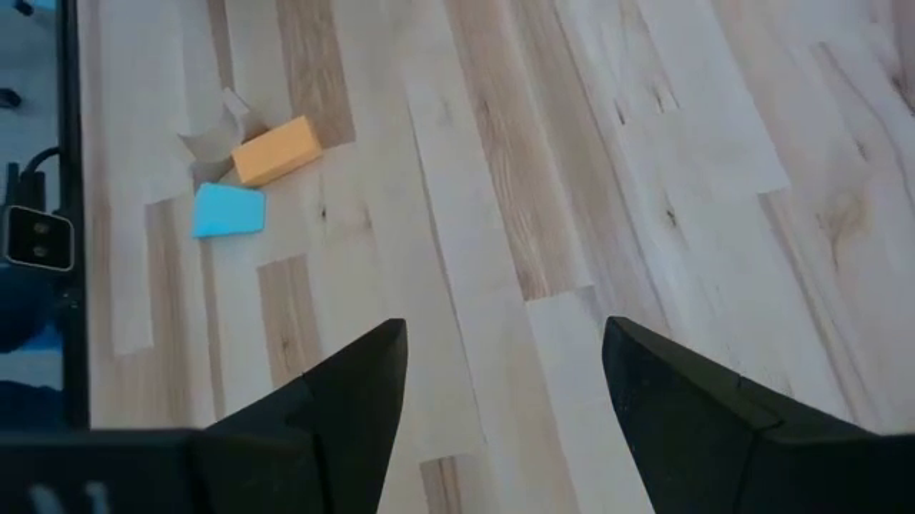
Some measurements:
Q1. What gripper opening do I need for the orange block at pixel column 280, row 149, in centimetres? Roughly is fine.
A1. roughly 3 centimetres

Q2. How much length does the orange block at pixel column 280, row 149 have, in centimetres? Roughly is fine.
A2. roughly 6 centimetres

Q3. Tell me the distance between the camera and the light blue block at pixel column 230, row 207. I need it in centimetres. Roughly is fine.
A3. roughly 33 centimetres

